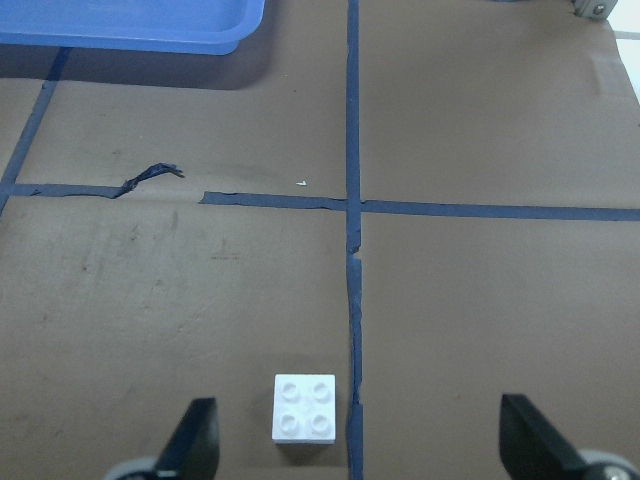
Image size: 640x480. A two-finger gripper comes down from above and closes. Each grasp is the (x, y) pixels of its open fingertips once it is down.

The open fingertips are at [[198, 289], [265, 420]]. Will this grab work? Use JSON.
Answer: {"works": false, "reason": "finger_hits_object"}

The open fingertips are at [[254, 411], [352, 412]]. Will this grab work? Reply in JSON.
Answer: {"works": true}

